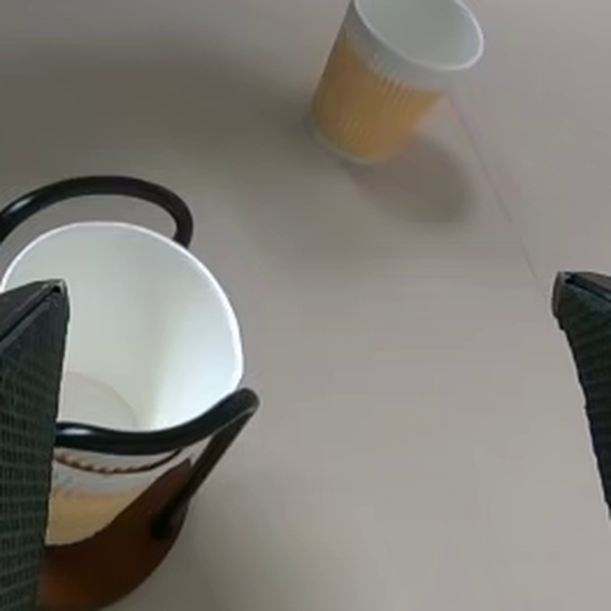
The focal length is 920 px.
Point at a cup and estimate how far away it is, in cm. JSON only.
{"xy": [407, 36], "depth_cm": 46.9}
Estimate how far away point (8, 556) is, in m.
0.079
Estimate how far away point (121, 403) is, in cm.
31.3
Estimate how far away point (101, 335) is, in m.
0.301
